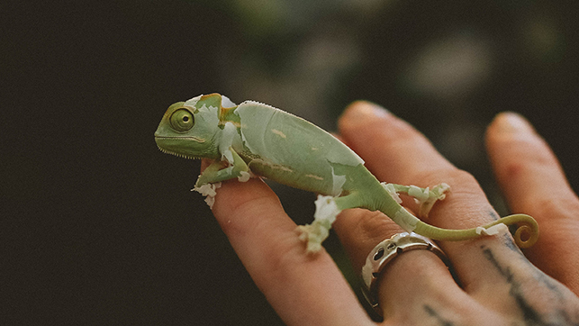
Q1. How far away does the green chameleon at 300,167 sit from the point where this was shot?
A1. 13.8 centimeters

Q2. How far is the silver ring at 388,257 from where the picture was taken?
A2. 15.0 centimeters

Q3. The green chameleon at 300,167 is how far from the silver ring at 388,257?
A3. 3.3 centimeters

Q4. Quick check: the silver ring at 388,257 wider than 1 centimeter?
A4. Yes

